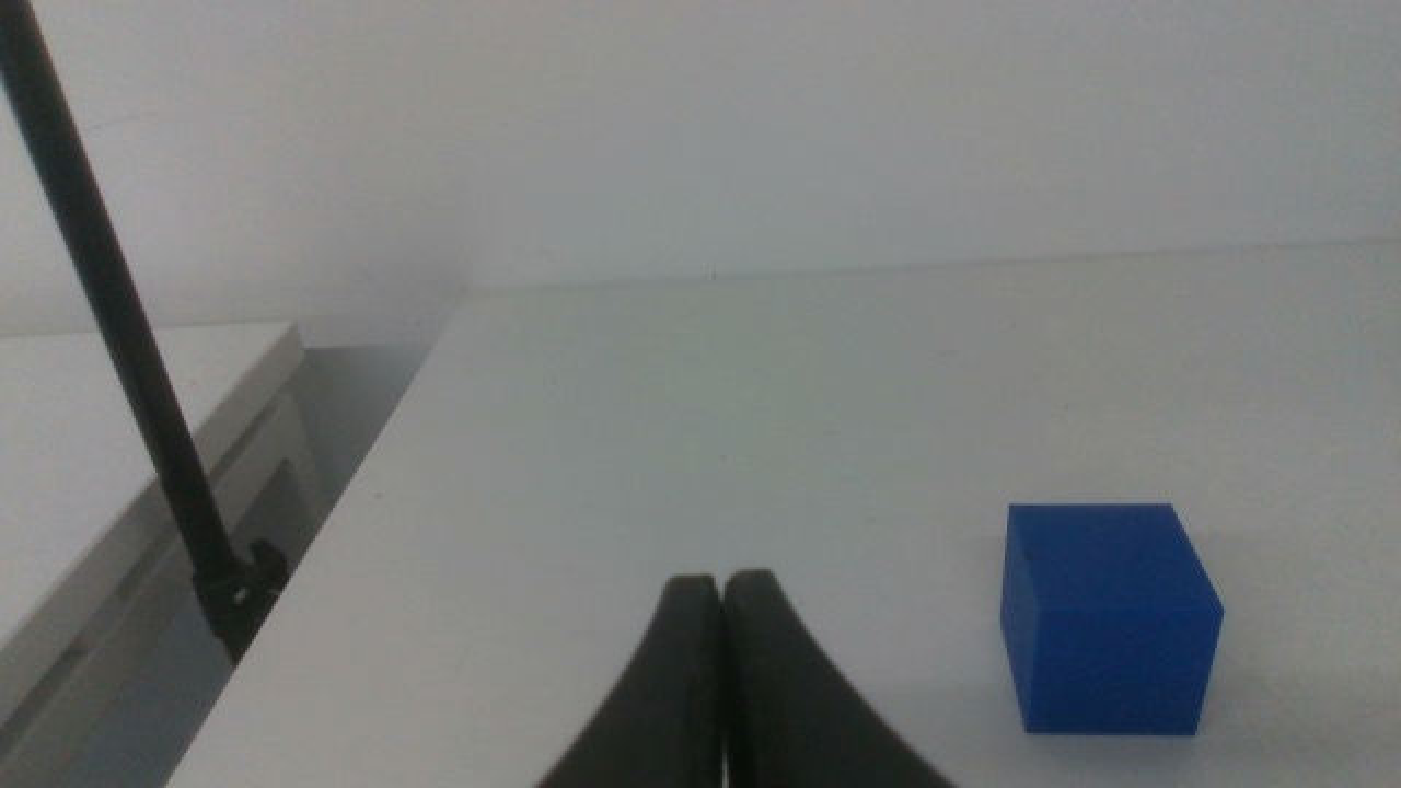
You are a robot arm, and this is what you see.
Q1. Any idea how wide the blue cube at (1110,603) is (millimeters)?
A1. Just about 67 millimeters.

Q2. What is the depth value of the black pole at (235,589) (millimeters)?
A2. Roughly 469 millimeters from the viewpoint.

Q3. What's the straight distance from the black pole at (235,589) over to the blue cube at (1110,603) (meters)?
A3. They're about 0.385 meters apart.

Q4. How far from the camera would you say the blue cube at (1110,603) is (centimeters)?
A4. That's 28.1 centimeters.

